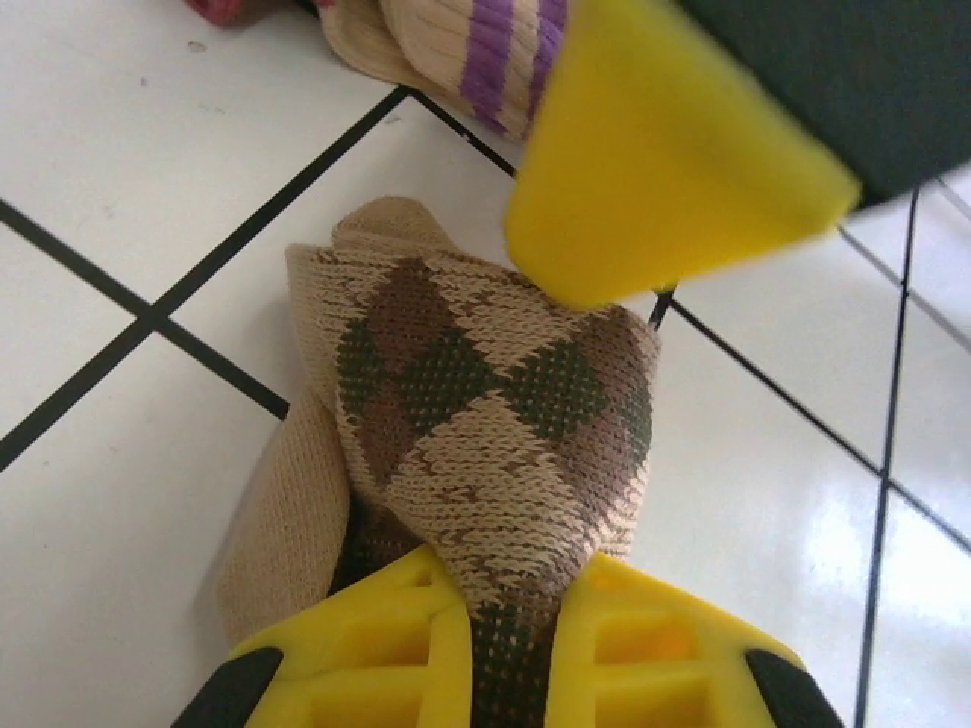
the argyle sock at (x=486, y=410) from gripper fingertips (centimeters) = 3.1
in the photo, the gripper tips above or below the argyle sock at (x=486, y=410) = below
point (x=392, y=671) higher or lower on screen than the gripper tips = lower
